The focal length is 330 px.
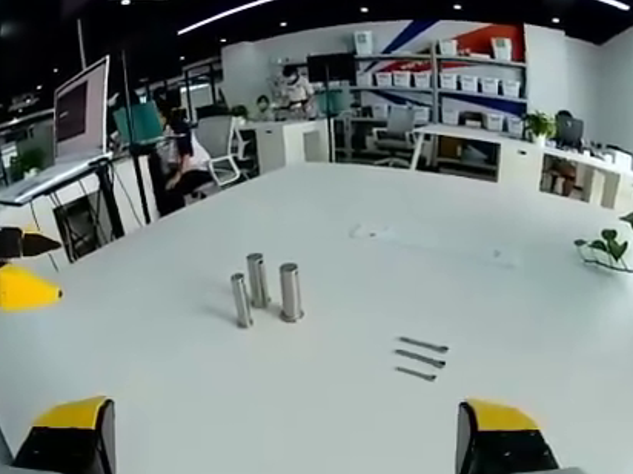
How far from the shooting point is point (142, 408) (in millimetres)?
227

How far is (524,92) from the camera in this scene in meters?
3.921

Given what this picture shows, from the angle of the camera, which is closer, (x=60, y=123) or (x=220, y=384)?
(x=220, y=384)

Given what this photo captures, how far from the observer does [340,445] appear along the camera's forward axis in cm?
20.8

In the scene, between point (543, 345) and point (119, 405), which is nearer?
point (119, 405)

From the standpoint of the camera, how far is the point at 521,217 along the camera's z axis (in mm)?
667

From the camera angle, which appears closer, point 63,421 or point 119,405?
point 63,421

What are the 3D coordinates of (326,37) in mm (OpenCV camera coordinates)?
(315, -3734, 5277)

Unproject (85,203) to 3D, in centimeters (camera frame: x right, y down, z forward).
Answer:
(-174.1, -29.6, 202.1)

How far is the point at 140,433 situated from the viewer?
20.3 centimetres

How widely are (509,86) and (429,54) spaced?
1384 mm

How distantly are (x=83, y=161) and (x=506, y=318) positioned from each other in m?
0.822

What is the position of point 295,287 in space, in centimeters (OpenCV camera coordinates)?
(-2.1, 5.3, 34.0)

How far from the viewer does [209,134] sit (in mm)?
2714

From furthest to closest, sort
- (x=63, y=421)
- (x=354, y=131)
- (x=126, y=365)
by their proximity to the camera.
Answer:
(x=354, y=131), (x=126, y=365), (x=63, y=421)

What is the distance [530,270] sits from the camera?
0.439 metres

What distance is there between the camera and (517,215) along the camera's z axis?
2.216 feet

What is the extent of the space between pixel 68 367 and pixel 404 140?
16.129 feet

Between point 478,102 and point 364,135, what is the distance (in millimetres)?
2037

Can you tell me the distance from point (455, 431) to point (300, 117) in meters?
4.858

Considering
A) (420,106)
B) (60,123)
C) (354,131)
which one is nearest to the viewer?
(60,123)

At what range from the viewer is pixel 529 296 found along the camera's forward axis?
37.6 cm

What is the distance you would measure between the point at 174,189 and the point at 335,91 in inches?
122.70
